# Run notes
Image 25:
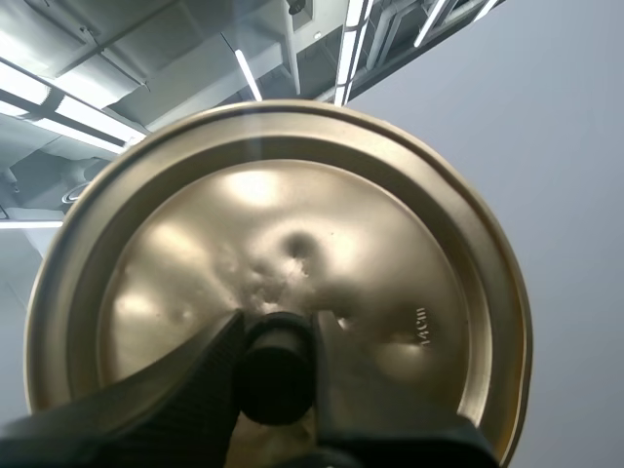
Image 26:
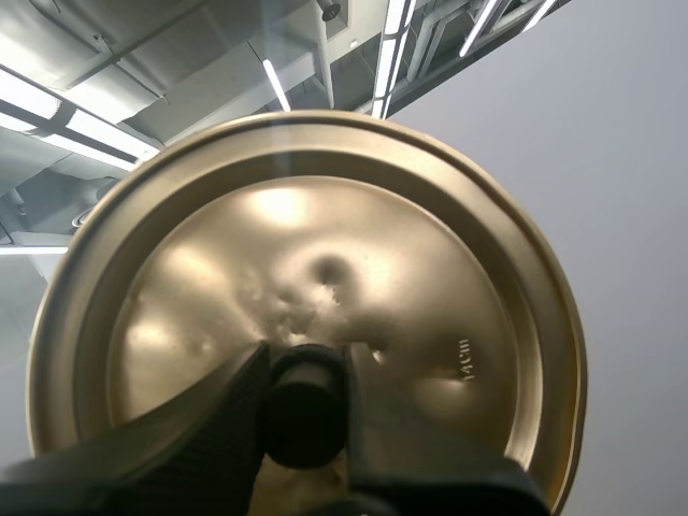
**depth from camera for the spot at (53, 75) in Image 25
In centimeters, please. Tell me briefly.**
Close to 207 centimetres.

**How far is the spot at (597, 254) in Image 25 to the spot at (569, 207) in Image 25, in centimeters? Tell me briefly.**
I get 6 centimetres.

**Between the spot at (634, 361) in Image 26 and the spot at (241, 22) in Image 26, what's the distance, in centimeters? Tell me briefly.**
The distance is about 239 centimetres.

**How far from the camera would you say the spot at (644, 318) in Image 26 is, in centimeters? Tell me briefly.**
About 41 centimetres.

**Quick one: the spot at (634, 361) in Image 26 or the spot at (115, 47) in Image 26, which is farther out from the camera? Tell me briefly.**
The spot at (115, 47) in Image 26.

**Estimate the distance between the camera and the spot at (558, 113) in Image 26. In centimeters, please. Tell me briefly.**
It's roughly 48 centimetres from the lens.

